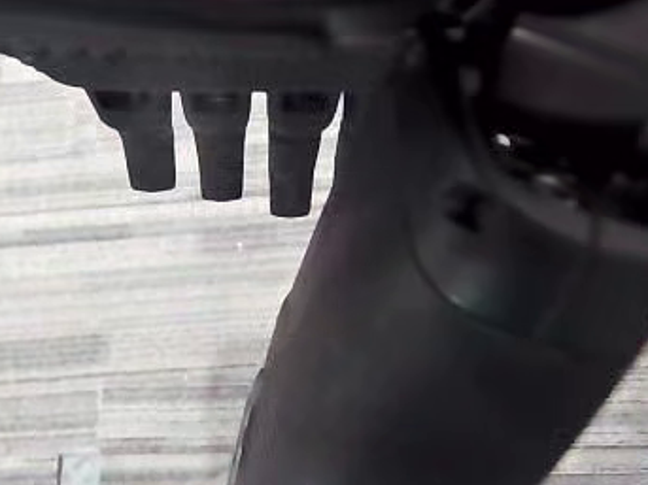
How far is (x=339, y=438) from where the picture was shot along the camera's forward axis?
10.3 cm

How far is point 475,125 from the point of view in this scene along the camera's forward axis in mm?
66

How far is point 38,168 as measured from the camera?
2.121 feet

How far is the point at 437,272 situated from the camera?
65mm

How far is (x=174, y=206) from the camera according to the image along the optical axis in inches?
25.16

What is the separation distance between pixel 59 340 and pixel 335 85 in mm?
623

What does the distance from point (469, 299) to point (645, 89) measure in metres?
0.03

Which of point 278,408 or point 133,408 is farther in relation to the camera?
point 133,408

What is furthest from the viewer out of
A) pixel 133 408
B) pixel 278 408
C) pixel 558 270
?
pixel 133 408

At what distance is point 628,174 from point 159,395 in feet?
1.97

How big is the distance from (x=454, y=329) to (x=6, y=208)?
0.69 m

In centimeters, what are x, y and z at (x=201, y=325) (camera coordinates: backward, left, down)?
(-61.5, 13.4, 9.0)

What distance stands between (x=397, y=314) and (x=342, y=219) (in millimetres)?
17

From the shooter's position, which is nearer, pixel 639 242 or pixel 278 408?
pixel 639 242

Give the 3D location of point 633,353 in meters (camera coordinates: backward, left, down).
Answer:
(-0.073, -0.037, 0.013)

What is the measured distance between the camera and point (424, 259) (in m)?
0.07

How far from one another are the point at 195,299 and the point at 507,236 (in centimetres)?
58.5

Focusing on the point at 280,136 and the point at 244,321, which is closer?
the point at 280,136

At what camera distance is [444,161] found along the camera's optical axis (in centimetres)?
6.6

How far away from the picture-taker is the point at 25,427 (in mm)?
595

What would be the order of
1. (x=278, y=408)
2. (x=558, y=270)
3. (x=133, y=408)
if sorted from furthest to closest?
(x=133, y=408) > (x=278, y=408) > (x=558, y=270)

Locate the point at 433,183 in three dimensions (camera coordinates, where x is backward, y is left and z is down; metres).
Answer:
(-0.066, -0.012, -0.007)

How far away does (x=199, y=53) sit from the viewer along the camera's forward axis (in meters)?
0.07
